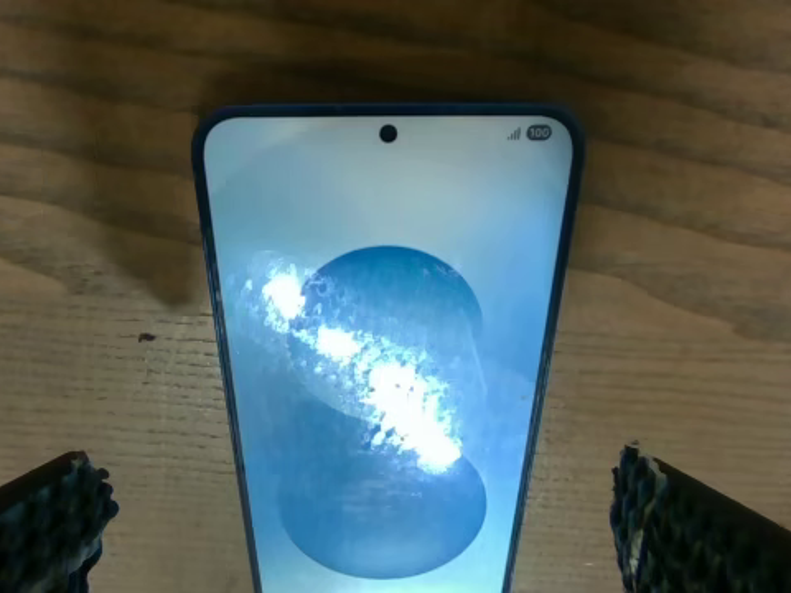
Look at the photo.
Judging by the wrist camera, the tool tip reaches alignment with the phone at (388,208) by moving up.
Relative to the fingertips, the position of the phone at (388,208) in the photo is higher.
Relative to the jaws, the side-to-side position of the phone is 0.6 centimetres to the right.
